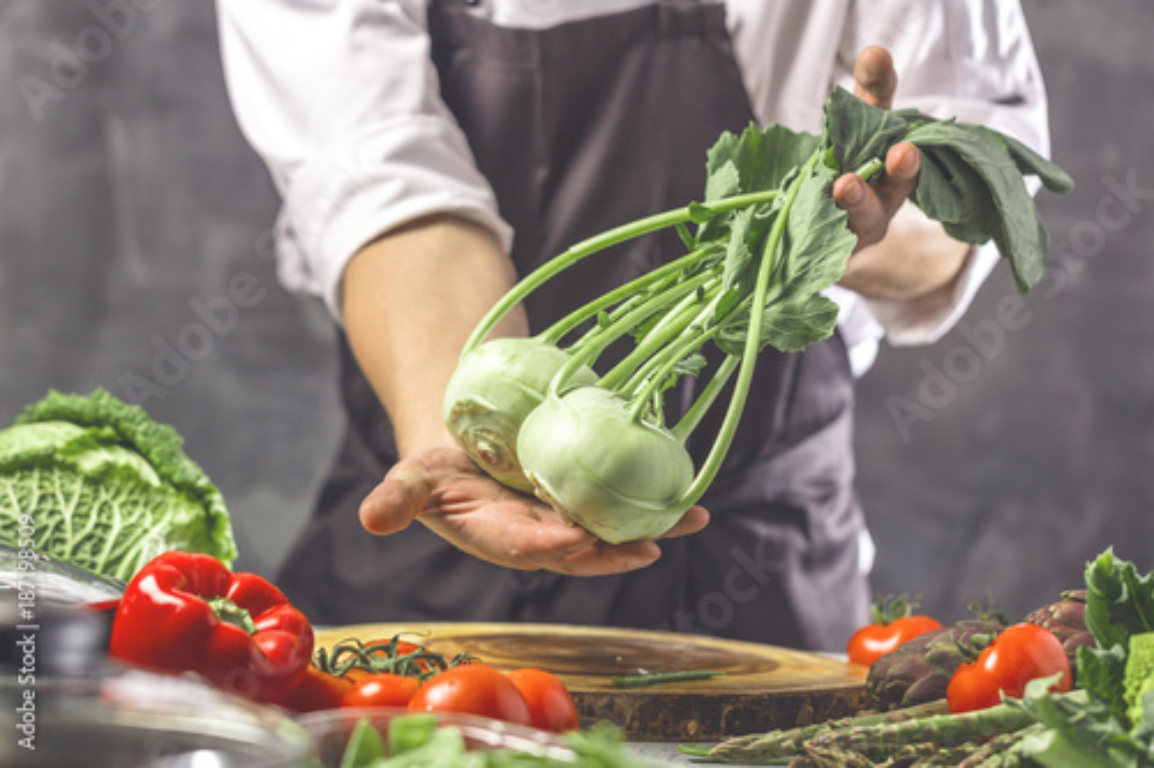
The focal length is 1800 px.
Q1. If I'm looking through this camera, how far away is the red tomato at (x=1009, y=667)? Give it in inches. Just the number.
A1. 35.1

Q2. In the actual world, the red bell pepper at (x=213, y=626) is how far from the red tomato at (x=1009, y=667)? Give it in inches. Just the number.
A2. 15.3

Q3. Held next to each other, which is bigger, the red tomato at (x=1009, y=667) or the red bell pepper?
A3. red bell pepper

